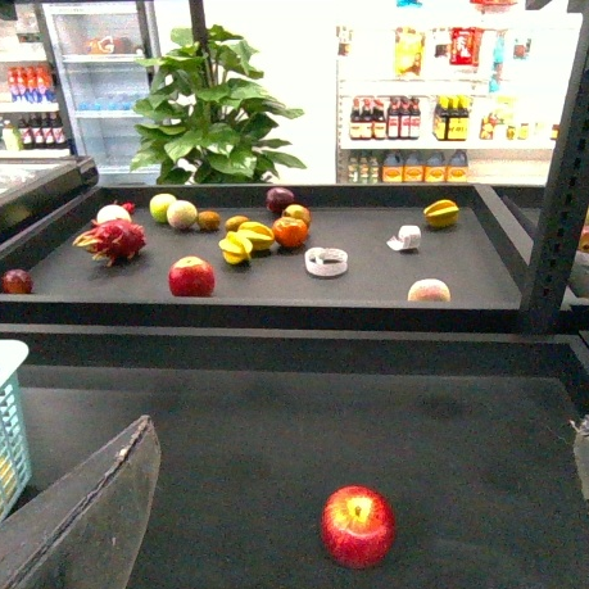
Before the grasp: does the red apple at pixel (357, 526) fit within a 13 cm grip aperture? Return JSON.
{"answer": true}

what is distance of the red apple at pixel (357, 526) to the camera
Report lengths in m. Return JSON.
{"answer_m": 0.526}

